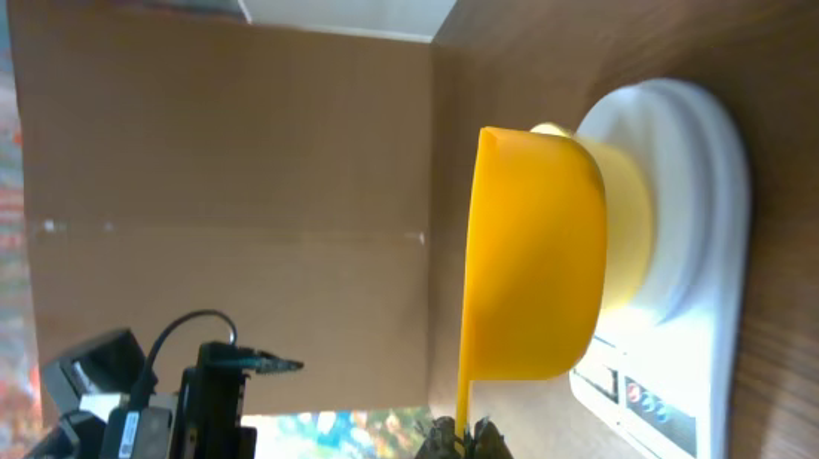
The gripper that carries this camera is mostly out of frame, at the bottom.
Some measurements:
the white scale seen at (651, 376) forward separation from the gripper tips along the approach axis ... 0.156 m.
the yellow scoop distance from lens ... 0.100 m.
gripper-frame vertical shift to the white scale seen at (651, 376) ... 0.102 m down.
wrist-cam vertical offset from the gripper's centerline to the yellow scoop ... 0.033 m up.
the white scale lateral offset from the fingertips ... 0.103 m right.
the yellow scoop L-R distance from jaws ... 0.014 m right.
